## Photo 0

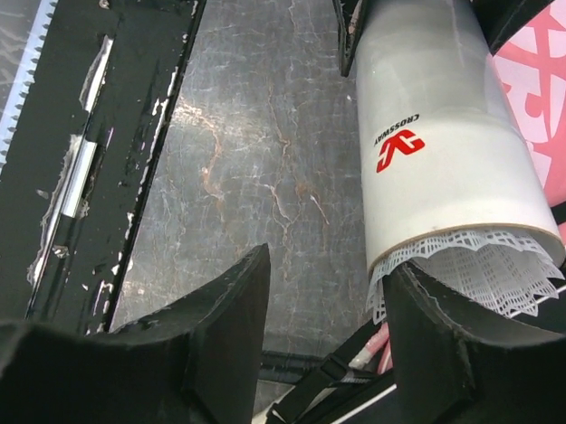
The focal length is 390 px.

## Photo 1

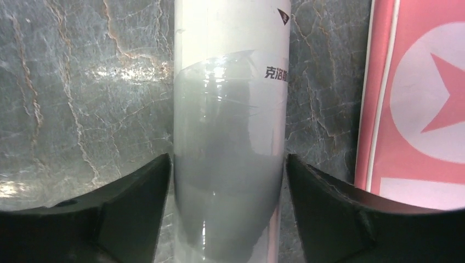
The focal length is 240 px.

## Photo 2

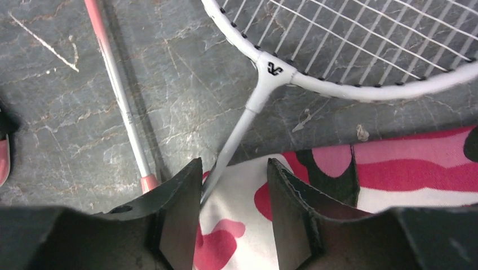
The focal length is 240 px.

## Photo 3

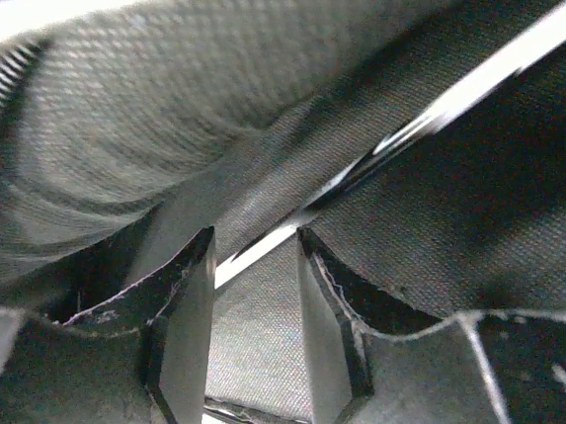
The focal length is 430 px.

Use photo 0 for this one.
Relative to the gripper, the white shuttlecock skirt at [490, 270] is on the right.
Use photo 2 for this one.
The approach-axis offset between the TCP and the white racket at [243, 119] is 0.024 m.
